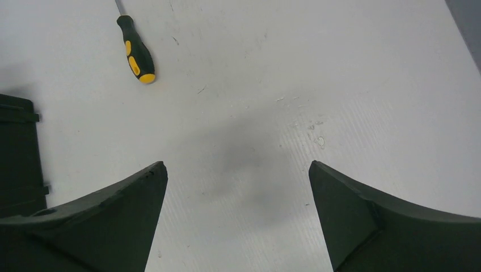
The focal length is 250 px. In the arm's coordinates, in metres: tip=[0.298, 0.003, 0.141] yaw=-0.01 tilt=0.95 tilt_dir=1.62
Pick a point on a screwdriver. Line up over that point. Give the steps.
Screwdriver: pixel (139, 58)
Where the gripper would land: (250, 161)
Gap right in the picture ≈ -0.119 m
Gap up in the picture ≈ 0.115 m
Picture right, in the arm's axes = (cos(yaw), sin(yaw)) = (cos(-0.01), sin(-0.01)) = (1.000, -0.010)
Picture up, in the arm's axes = (-sin(yaw), cos(yaw)) = (0.010, 1.000)
Move = gap right × picture right + gap up × picture up = -0.119 × (1.000, -0.010) + 0.115 × (0.010, 1.000) = (-0.118, 0.116) m
New position = tip + move = (0.298, 0.003) + (-0.118, 0.116) = (0.180, 0.119) m
Distance to move = √((-0.118)² + 0.116²) = 0.165 m
Lined up already (within 0.02 m)? 0.165 ≥ 0.02, so no
